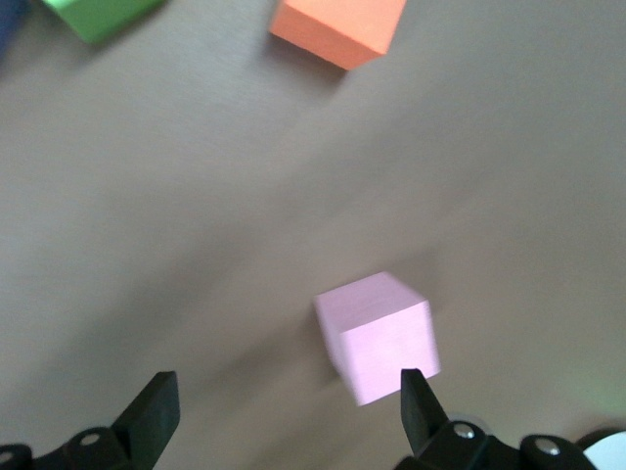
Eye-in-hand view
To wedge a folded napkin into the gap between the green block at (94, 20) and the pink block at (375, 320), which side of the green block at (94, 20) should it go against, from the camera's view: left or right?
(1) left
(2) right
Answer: (2) right
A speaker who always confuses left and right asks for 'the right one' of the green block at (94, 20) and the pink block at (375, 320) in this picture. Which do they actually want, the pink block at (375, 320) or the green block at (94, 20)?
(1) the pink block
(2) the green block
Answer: (2) the green block
